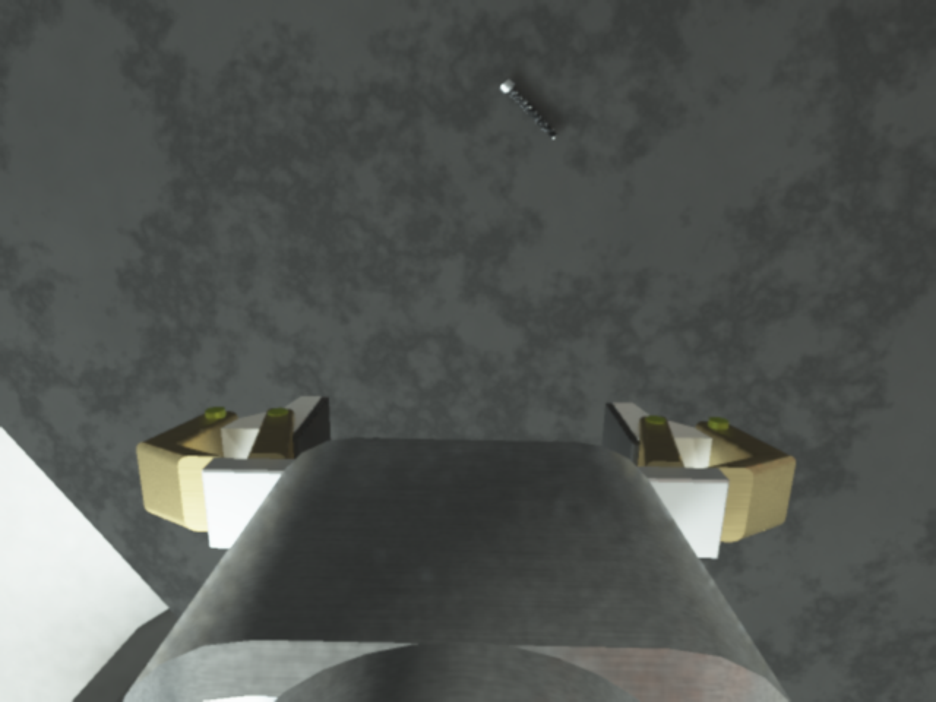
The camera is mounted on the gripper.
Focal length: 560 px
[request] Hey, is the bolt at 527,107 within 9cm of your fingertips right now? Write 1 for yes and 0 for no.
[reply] 0
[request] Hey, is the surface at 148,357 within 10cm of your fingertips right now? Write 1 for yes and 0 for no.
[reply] 0
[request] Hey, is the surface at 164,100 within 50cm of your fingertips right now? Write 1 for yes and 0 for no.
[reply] 1
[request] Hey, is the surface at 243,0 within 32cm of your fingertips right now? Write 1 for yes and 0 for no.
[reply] 1
